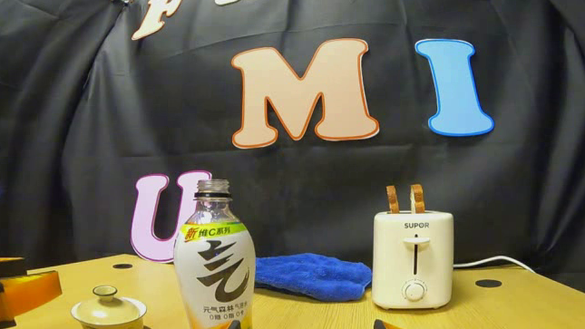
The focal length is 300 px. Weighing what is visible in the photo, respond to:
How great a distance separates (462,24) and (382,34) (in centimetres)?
25.3

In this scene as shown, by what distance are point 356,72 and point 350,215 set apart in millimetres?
423

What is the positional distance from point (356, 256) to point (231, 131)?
0.511m

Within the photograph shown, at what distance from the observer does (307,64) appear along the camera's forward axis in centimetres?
77.9

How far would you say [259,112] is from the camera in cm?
79.4

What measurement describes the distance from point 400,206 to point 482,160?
0.244 meters

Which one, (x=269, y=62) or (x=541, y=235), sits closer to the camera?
(x=541, y=235)

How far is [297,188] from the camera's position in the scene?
736 mm

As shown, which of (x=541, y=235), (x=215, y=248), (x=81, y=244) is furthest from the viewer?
(x=81, y=244)

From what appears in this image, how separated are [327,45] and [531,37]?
2.079 ft

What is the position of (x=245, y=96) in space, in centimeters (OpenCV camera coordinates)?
(-13.8, -22.6, 81.7)

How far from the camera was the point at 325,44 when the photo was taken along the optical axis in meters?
0.775

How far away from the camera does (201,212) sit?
20.9 cm

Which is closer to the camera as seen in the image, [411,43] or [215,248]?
[215,248]

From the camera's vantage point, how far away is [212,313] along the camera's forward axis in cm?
18.0

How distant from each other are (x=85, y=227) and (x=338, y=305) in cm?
97.8

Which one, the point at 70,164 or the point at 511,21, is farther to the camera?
the point at 70,164

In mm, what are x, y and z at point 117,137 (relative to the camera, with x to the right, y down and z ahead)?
(-661, -137, 956)

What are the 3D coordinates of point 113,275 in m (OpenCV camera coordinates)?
(-0.454, 0.291, 0.575)

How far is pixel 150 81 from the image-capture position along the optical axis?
0.964 m

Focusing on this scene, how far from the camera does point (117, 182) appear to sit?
92.6cm

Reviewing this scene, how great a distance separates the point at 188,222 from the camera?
8.02 inches

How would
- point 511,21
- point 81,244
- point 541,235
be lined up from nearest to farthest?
point 541,235 → point 511,21 → point 81,244
